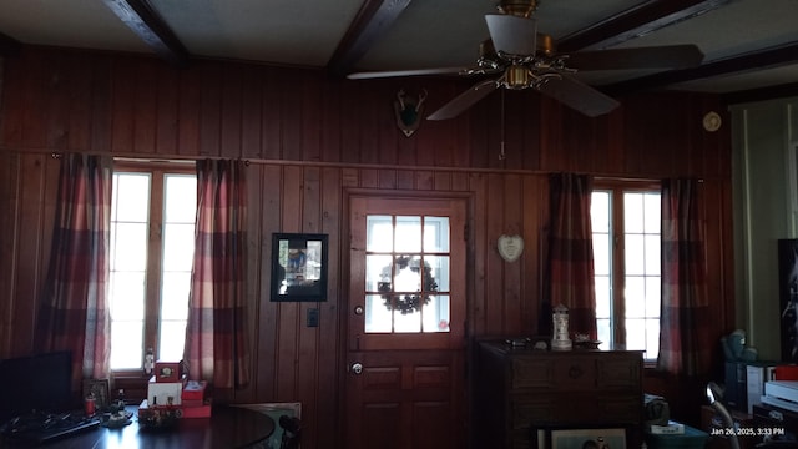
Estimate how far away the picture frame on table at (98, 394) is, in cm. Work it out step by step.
Edges: (98, 379), (98, 409)
True size ≈ 17.5 cm
Size in pixels = 409 - 379 = 30 px
Focal length ≈ 580 px
Depth = focal length · true size / size in pixels = 580 · 17.5 / 30 = 338.3 cm
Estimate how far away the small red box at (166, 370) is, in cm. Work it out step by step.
Edges: (153, 372), (181, 372)
True size ≈ 15.3 cm
Size in pixels = 181 - 153 = 28 px
Depth = focal length · true size / size in pixels = 580 · 15.3 / 28 = 316.9 cm
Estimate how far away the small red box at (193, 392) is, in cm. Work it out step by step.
Edges: (181, 392), (206, 392)
True size ≈ 13.4 cm
Size in pixels = 206 - 181 = 25 px
Depth = focal length · true size / size in pixels = 580 · 13.4 / 25 = 310.9 cm
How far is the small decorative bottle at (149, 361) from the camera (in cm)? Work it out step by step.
Edges: (149, 347), (148, 375)
True size ≈ 17.1 cm
Size in pixels = √((149 - 148)² + (375 - 347)²) = 28 px
Depth = focal length · true size / size in pixels = 580 · 17.1 / 28 = 354.2 cm
